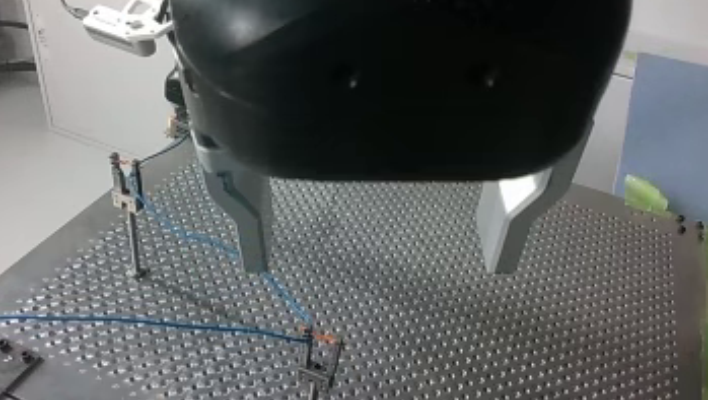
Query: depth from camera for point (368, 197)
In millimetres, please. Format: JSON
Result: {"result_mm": 935}
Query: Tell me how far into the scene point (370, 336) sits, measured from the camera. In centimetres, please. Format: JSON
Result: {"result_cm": 71.6}
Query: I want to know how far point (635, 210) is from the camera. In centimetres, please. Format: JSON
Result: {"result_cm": 100.8}
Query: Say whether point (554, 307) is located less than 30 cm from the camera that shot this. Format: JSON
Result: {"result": false}
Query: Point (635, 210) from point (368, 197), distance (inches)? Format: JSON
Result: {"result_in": 17.1}
